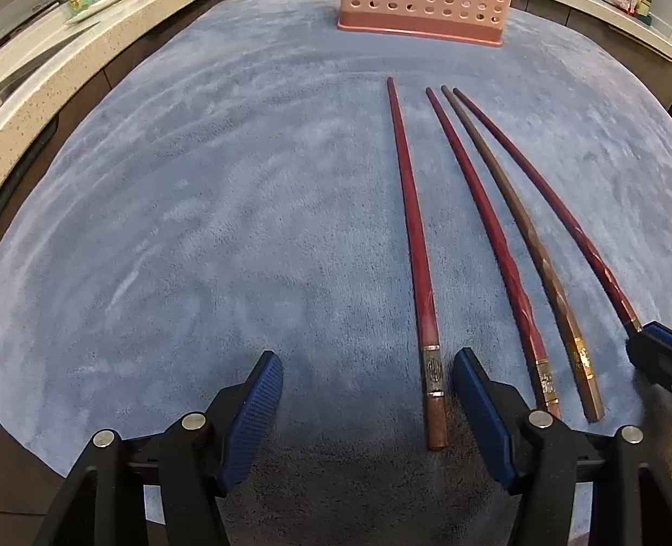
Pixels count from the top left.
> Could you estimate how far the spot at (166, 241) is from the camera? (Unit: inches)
~6 in.
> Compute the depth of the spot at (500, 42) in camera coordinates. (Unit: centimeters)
~28 cm.
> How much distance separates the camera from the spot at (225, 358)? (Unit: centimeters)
~13 cm.
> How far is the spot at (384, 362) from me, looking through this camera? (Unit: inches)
~5 in.
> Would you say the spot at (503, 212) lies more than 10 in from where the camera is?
No.
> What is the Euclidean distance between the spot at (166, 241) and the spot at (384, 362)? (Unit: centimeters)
~12 cm.
